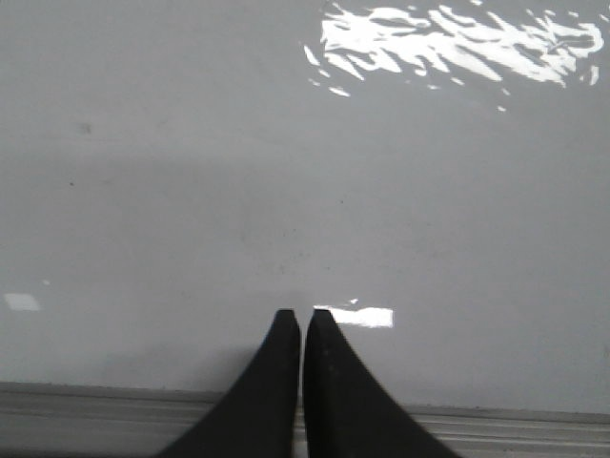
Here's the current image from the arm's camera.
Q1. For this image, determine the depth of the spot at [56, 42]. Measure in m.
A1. I'd say 0.146 metres.

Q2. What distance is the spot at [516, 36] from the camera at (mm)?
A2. It's roughly 158 millimetres from the lens.

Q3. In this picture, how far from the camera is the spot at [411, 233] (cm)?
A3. Close to 14.8 centimetres.

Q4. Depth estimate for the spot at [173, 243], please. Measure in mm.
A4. Approximately 144 millimetres.

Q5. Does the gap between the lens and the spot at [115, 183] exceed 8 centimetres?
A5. Yes.

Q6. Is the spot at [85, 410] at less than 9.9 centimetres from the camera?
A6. No.

